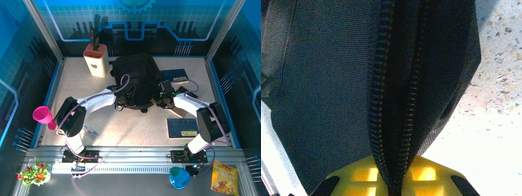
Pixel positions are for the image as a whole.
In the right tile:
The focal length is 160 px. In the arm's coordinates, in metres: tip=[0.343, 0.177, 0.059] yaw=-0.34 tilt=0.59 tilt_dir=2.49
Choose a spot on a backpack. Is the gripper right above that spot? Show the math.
Backpack: at (321, 81)
Going straight down, the gripper lands at: (426, 127)
Error right in the image: about -0.120 m
Error up in the image: about 0.028 m
Image right, in the arm's axes = (cos(yaw), sin(yaw)) = (cos(-0.34), sin(-0.34)) = (0.943, -0.333)
Image up, in the arm's axes = (-sin(yaw), cos(yaw)) = (0.333, 0.943)
Move = error right * image right + error up * image up = -0.120 * (0.943, -0.333) + 0.028 * (0.333, 0.943) = (-0.104, 0.066) m
New position = tip + move = (0.343, 0.177) + (-0.104, 0.066) = (0.239, 0.243) m
Distance to move = sqrt((-0.104)^2 + 0.066^2) = 0.123 m
Lined up (within 0.02 m)? 0.123 >= 0.02, so no
